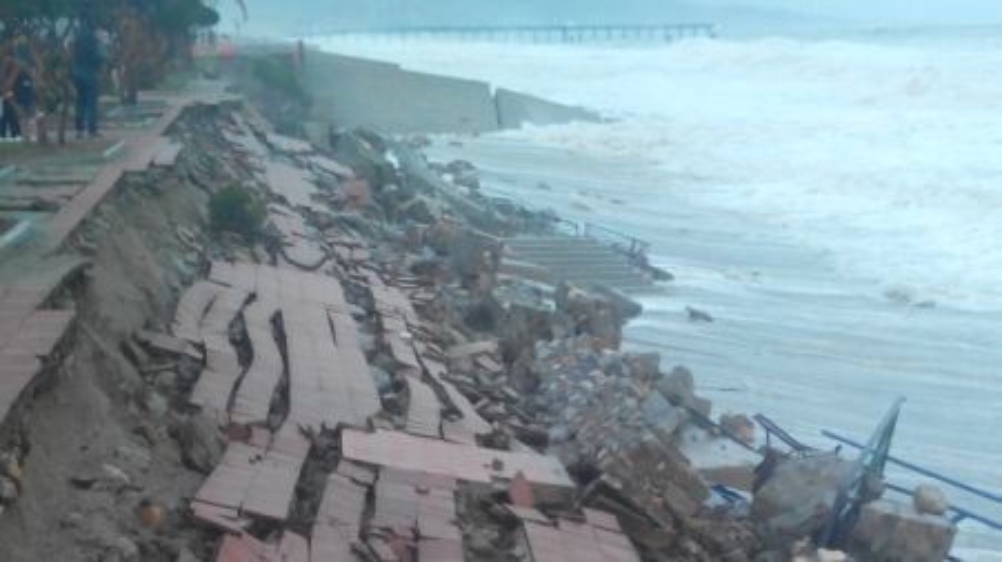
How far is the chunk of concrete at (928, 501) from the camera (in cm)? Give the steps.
Edge pixels: (912, 502), (948, 502)
Real size ~ 21.6 cm
Apparent size = 948 - 912 = 36 px
Focal length ~ 1360 px
Distance = focal length * real size / apparent size = 1360 * 21.6 / 36 = 816.0 cm
